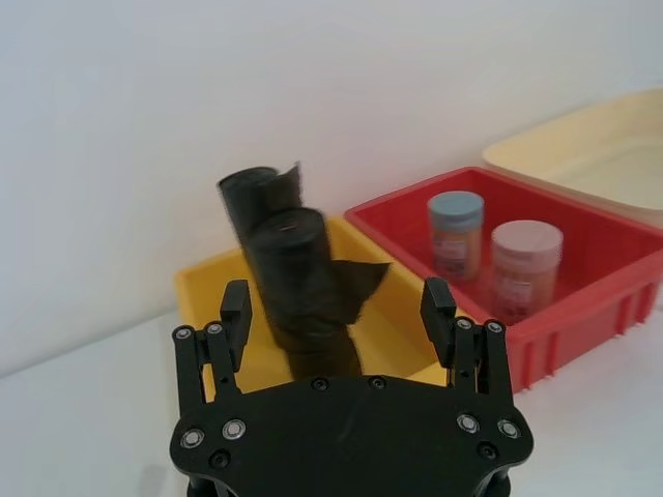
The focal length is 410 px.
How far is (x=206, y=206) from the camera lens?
0.409 m

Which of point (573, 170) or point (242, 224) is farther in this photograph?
point (573, 170)

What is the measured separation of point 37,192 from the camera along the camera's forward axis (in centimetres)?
33.7

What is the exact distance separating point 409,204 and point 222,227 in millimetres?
202

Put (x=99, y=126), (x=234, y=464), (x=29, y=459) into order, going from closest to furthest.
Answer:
(x=234, y=464)
(x=29, y=459)
(x=99, y=126)

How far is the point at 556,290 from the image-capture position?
0.363 meters

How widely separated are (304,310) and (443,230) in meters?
0.194

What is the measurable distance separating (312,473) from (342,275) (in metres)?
0.134

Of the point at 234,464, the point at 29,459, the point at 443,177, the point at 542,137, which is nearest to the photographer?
the point at 234,464

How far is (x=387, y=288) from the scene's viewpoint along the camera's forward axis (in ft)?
1.133

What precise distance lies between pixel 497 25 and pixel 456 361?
0.489 m

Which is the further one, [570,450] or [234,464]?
[570,450]

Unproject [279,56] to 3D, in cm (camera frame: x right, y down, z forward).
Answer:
(-5.1, -17.6, 38.4)

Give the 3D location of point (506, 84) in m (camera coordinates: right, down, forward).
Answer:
(0.229, -0.209, 0.536)

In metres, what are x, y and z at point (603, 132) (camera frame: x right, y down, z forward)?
(0.411, -0.168, 0.614)

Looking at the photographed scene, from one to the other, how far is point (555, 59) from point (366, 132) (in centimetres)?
31.8

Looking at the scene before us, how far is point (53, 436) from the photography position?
308 millimetres

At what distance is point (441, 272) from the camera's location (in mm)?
396

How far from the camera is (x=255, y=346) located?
0.357m

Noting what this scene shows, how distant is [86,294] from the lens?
387mm

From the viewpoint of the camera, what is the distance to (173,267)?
41.8cm

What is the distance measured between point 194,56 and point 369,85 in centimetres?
18.3

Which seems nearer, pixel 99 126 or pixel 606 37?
pixel 99 126
